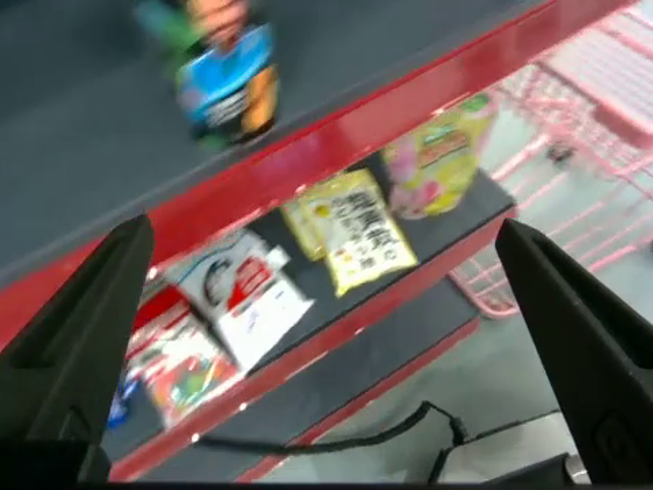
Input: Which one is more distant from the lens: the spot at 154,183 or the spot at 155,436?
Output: the spot at 155,436
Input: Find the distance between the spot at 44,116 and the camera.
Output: approx. 320 mm
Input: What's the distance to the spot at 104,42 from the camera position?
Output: approx. 359 mm
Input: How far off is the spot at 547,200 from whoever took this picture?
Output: approx. 1269 mm
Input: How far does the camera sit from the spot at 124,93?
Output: approx. 324 mm
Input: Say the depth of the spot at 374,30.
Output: approx. 334 mm
